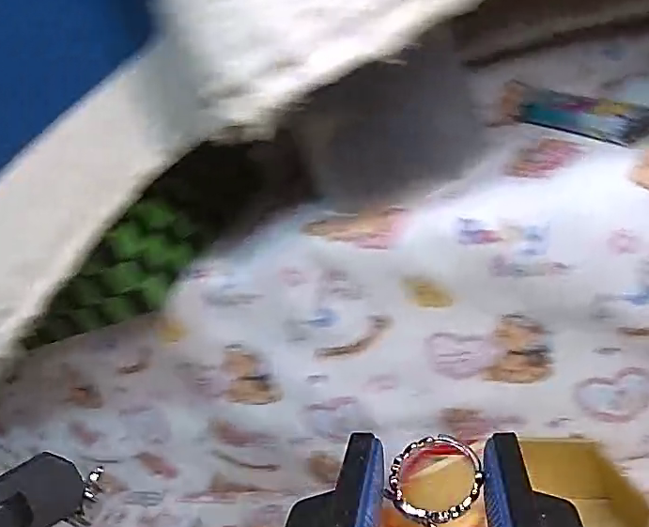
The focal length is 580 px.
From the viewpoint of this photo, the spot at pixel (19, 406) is 38cm away.
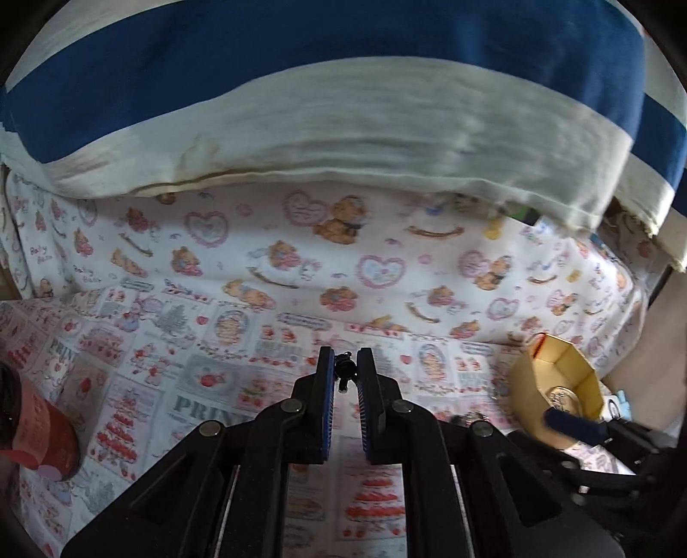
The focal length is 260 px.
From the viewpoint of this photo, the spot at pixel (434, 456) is 5cm away.
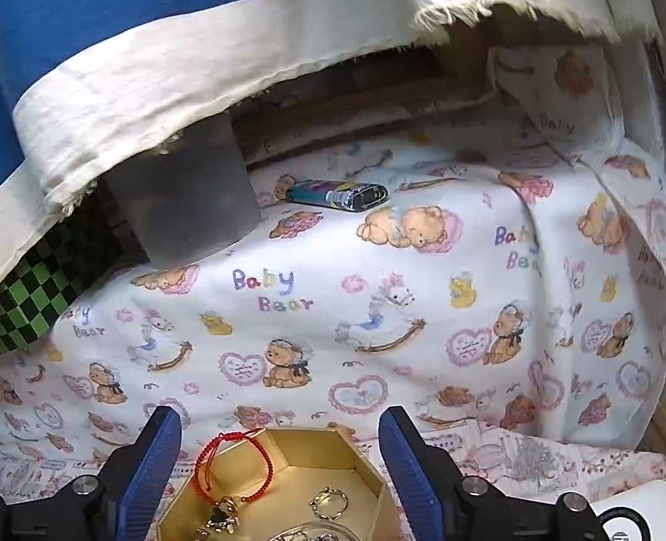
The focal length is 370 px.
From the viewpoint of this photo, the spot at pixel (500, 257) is 17cm away.
